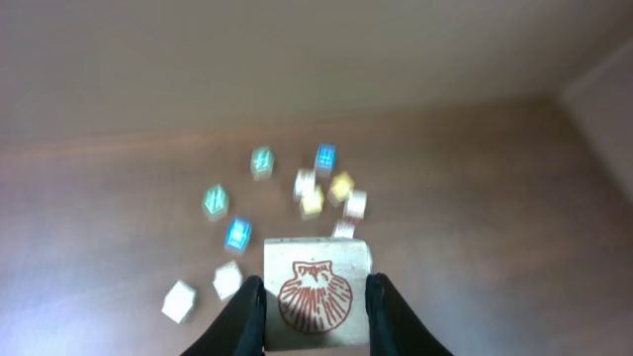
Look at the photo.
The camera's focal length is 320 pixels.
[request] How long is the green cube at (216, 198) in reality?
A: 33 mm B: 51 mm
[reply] B
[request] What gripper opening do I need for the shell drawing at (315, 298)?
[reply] 22 mm
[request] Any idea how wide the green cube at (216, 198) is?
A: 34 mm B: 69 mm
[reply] A
